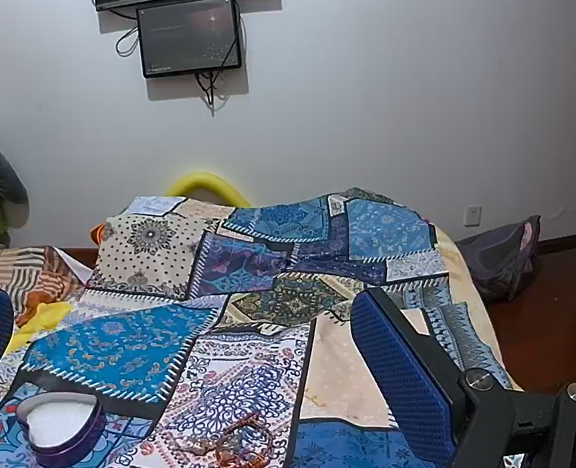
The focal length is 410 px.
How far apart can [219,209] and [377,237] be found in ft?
1.385

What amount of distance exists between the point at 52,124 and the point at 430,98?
166.6 cm

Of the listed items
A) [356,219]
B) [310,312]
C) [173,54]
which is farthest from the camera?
[173,54]

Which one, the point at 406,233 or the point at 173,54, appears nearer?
the point at 406,233

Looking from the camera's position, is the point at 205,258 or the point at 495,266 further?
the point at 495,266

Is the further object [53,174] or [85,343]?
[53,174]

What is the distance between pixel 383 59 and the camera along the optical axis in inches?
60.58

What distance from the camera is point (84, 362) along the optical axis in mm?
482

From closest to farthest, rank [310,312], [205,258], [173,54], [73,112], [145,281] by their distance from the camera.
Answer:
[310,312] < [145,281] < [205,258] < [173,54] < [73,112]

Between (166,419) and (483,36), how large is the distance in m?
1.811

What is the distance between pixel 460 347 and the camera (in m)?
0.490

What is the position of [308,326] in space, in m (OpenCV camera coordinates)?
(0.031, 0.121, 0.533)

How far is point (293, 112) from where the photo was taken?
1.607 metres

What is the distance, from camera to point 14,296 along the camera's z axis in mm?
987

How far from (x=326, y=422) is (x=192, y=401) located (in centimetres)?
16.9

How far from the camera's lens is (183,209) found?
39.26 inches

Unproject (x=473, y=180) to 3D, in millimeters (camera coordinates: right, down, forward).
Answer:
(869, -211, 1755)

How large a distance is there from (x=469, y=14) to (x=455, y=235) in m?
0.985

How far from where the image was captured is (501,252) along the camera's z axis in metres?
1.591

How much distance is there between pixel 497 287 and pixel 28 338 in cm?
166.2

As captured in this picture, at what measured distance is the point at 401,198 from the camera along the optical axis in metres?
1.770

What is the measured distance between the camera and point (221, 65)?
1453mm

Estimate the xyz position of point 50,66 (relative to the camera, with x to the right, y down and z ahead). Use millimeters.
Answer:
(-1012, -731, 1465)
